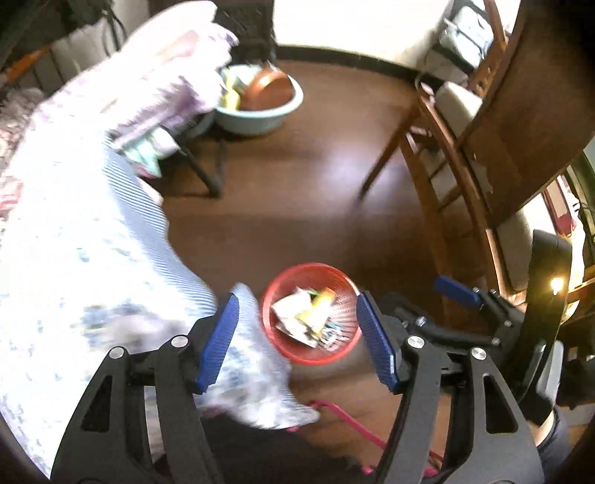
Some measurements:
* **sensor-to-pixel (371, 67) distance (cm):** 114.3
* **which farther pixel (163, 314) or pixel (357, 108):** pixel (357, 108)
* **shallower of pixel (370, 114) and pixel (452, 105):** pixel (452, 105)
